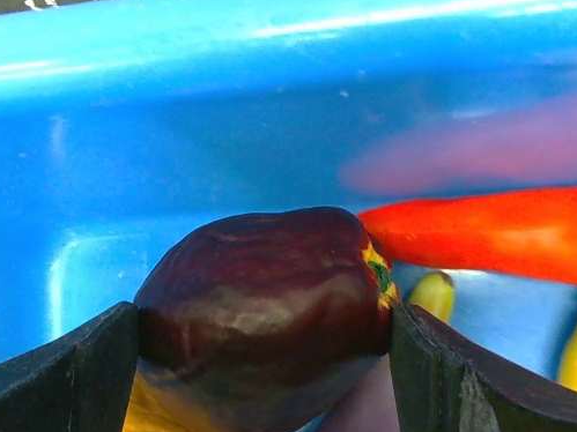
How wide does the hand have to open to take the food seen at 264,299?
The real width of the food seen at 264,299 is roughly 0.078 m.
